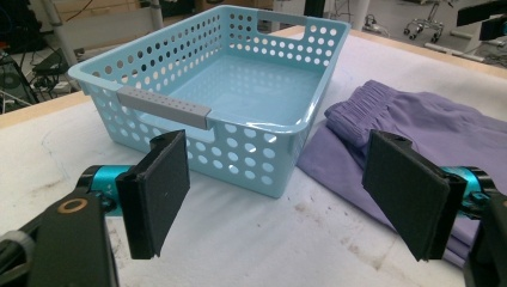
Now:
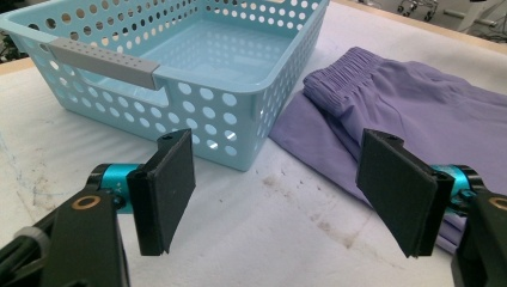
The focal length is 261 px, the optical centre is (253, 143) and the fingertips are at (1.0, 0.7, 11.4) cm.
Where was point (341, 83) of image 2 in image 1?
[360, 115]
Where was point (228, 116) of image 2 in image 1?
[268, 151]
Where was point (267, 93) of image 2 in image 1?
[301, 131]
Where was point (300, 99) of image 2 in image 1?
[324, 131]
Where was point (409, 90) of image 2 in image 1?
[423, 120]
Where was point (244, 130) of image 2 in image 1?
[281, 163]
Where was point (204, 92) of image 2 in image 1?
[248, 131]
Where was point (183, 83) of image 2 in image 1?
[230, 124]
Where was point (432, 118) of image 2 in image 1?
[447, 147]
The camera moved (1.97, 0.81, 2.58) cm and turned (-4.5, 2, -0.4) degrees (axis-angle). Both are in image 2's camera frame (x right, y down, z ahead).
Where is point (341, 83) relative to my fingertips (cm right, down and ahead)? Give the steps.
Same point in image 1: (360, 115)
Lens distortion: small, but there's too little parallax to triangulate reliably
Estimated depth: about 25.7 cm
Right of the camera = (x - centre x) * depth / focal length = (341 - 253) * 25.7 / 261 = 8.7 cm
Down from the camera = (y - centre y) * depth / focal length = (83 - 143) * 25.7 / 261 = -5.9 cm
From the fingertips = (right, down, depth) - fingertips = (8.7, -5.9, 25.7) - (1.0, 0.7, 11.4) = (7.7, -6.6, 14.3) cm
Is that point where the fingertips would close? no
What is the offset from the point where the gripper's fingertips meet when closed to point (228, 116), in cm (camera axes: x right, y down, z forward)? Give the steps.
Same point in image 1: (268, 151)
Lens distortion: small
With the camera's turn undone = (268, 151) rotated by (4.5, -2, 0.4) degrees = (259, 131)
Disparity in x = 259 - 228 = 31 px
Pixels from centre = 259 - 253 = 6 px
Depth = (focal length * move right - pixels from centre * move ahead) / disparity = (261 * 1.97 - 6 * 2.58) / 31 = (514.17 - 15.48) / 31 = 498.69 / 31 = 16.1 cm
Right of the camera = (x - centre x) * depth / focal length = (228 - 253) * 16.1 / 261 = -1.5 cm
Down from the camera = (y - centre y) * depth / focal length = (116 - 143) * 16.1 / 261 = -1.7 cm
From the fingertips = (right, down, depth) - fingertips = (-1.5, -1.7, 16.1) - (1.0, 0.7, 11.4) = (-2.5, -2.4, 4.7) cm
Is that point where the fingertips would close? no
